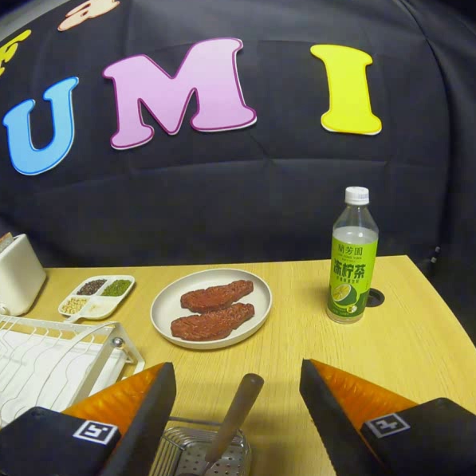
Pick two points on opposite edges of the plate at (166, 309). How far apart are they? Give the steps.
Real span ≈ 19.2 cm
Edge pixels: (152, 317), (272, 300)
Span in the image = sqrt((272 - 152)^2 + (317 - 300)^2) = 121 px
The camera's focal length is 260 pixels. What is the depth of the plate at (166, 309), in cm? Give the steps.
Distance from the camera = focal length * real span / span in the image = 260 * 19.2 / 121 = 41.3 cm
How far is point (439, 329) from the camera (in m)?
0.28
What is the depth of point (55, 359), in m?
0.32
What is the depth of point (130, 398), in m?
0.10
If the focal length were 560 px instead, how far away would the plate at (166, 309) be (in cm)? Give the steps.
Distance from the camera = focal length * real span / span in the image = 560 * 19.2 / 121 = 88.9 cm
